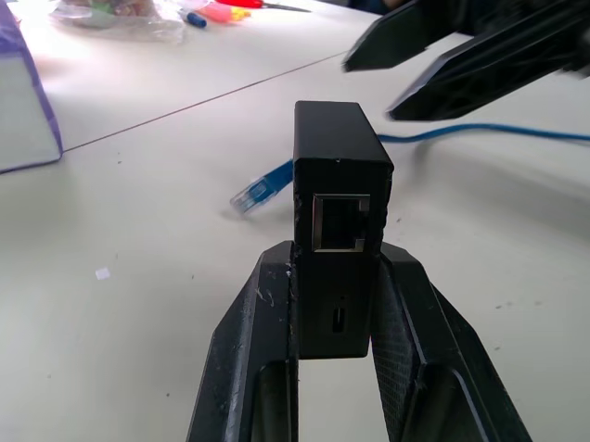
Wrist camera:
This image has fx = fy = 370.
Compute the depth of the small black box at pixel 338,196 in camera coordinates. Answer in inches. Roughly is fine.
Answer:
The camera is 3 inches from the small black box at pixel 338,196.
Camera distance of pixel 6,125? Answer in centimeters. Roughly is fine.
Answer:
That's 19 centimeters.
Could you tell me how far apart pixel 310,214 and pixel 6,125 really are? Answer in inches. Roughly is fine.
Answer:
My estimate is 8 inches.
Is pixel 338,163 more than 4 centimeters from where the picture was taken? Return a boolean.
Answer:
True
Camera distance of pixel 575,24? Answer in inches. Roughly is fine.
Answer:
Looks like 5 inches.
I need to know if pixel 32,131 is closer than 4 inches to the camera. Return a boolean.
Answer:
False
